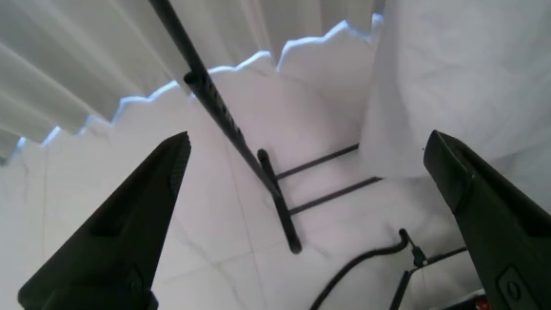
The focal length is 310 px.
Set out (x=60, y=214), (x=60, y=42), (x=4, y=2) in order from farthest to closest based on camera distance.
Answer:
(x=60, y=214), (x=60, y=42), (x=4, y=2)

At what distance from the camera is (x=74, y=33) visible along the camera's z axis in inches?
41.39

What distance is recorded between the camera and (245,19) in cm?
120.2

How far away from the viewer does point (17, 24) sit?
3.135 ft

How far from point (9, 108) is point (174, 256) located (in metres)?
0.857

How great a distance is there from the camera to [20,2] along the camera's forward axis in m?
0.914

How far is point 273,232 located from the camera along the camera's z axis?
1091mm

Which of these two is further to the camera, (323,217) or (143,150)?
(143,150)

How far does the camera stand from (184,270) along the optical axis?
1.095 metres

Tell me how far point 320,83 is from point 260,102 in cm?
26.4

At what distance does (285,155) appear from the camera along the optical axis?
1.194m

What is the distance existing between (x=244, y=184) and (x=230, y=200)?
0.245 feet

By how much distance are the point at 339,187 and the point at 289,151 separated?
9.20 inches

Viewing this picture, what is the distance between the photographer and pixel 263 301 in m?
1.011

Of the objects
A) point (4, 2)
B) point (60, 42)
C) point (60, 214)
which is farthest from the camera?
point (60, 214)

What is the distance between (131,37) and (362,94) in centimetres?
88.9

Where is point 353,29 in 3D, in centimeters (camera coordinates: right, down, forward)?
(34.9, -55.8, 135.9)

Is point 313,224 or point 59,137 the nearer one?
point 313,224

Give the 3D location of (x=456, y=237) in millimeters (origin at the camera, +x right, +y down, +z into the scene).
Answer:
(583, 265, 981)

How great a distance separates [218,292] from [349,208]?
1.730 ft

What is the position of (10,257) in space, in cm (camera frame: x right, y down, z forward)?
(-102.4, 39.6, 122.3)

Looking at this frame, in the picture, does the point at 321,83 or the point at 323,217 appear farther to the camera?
the point at 321,83

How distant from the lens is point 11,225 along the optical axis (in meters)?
1.278
